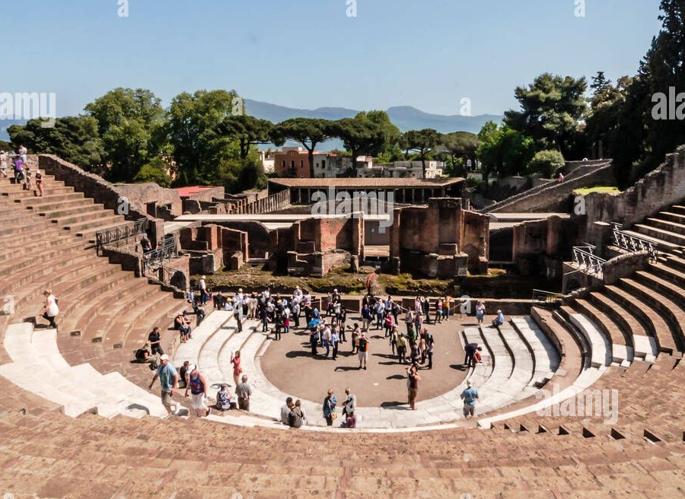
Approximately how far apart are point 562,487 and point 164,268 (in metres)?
17.0

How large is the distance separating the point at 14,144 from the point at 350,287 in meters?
57.1

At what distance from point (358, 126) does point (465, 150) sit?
1710cm

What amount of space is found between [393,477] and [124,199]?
19274 mm

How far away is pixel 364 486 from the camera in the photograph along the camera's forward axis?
4998mm

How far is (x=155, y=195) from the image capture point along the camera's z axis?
29.6 m

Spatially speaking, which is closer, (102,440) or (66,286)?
(102,440)

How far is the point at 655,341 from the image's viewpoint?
1199 cm

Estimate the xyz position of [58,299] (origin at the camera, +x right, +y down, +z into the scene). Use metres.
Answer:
(-7.47, 1.31, 13.16)

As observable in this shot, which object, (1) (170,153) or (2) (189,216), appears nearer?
(2) (189,216)

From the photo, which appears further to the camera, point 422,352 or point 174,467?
point 422,352

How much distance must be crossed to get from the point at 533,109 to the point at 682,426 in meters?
42.5

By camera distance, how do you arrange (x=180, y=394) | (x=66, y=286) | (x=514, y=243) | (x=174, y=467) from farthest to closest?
(x=514, y=243), (x=66, y=286), (x=180, y=394), (x=174, y=467)

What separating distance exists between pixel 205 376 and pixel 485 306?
11.1 meters

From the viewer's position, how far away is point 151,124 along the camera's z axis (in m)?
57.2

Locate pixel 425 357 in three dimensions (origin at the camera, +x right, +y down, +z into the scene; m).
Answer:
(2.48, 3.25, 14.80)

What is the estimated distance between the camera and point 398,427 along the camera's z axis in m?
11.1

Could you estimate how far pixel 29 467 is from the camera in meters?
5.02

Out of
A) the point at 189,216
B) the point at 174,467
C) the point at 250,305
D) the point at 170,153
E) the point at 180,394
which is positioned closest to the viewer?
the point at 174,467

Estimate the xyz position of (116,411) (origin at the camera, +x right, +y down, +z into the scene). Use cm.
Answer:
(-412, 294, 911)

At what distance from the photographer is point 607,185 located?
104ft

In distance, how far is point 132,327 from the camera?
14.6 metres

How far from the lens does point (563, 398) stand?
35.7 feet
